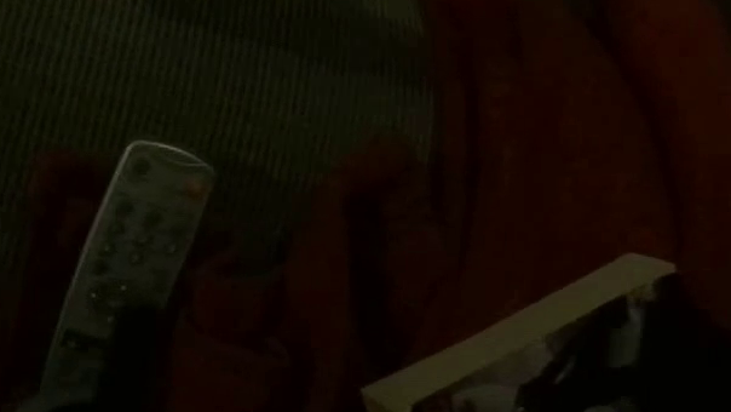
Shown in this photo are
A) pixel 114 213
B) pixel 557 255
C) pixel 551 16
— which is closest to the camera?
pixel 114 213

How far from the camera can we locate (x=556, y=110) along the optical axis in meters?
0.52

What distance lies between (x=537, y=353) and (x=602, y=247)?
9.1 centimetres

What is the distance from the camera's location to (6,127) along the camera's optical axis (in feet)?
1.33

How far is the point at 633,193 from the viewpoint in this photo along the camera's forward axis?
0.53 m

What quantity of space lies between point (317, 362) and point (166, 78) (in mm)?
158

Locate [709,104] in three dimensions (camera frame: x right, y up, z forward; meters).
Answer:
(0.208, 0.062, 0.584)

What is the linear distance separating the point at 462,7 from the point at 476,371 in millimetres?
213

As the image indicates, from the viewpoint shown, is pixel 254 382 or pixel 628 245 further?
pixel 628 245

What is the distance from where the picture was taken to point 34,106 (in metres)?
0.41

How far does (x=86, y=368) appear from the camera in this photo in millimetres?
419

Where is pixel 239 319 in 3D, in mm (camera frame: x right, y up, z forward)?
(-60, -53, 413)

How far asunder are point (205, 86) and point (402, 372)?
171 millimetres

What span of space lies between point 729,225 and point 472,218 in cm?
18.0

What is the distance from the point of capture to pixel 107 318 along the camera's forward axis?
0.41 m

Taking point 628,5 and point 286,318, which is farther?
point 628,5

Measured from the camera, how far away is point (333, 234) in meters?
0.41

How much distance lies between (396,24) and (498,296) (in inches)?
6.67

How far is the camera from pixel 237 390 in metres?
0.42

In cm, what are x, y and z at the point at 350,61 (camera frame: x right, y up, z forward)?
(-0.9, 7.9, 48.9)

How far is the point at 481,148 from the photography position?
473 mm

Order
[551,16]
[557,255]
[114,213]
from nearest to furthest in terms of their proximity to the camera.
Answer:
[114,213]
[557,255]
[551,16]

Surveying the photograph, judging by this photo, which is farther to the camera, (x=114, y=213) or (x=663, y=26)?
(x=663, y=26)
